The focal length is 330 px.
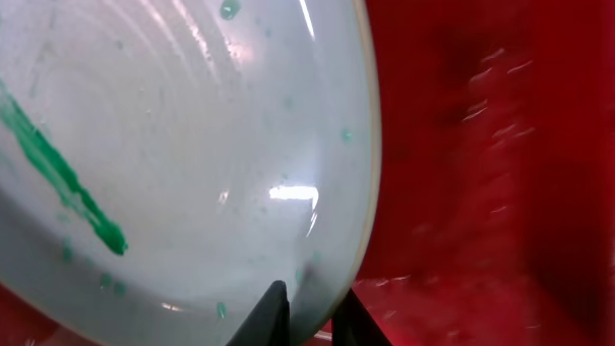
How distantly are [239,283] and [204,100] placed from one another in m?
0.060

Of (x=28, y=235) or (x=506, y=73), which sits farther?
(x=28, y=235)

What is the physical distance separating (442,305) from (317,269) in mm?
40

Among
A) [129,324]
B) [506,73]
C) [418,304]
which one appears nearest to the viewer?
[506,73]

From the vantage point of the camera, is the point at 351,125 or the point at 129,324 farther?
the point at 129,324

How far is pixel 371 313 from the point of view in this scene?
0.352 feet

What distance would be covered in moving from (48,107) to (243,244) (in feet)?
0.250

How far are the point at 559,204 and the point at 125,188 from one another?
12.4cm

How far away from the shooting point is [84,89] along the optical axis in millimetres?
98

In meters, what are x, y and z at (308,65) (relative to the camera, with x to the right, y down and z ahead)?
(0.000, -0.025, 0.076)

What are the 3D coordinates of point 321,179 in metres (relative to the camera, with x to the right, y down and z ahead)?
(0.004, 0.002, 0.085)

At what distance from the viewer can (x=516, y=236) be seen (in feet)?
0.273

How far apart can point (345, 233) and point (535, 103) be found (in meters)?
0.054

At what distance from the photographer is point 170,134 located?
94 mm

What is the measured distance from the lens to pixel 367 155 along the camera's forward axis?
8.1cm

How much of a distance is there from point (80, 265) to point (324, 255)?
0.352 feet

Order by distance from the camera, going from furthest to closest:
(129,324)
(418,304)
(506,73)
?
(129,324) → (418,304) → (506,73)

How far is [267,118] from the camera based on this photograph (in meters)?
0.083

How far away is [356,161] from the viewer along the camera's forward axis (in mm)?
82

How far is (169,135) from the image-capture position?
0.094m

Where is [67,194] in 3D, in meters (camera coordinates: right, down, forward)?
(-0.087, 0.008, 0.119)

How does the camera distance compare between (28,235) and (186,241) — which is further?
(28,235)

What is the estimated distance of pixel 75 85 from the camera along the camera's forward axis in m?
0.098
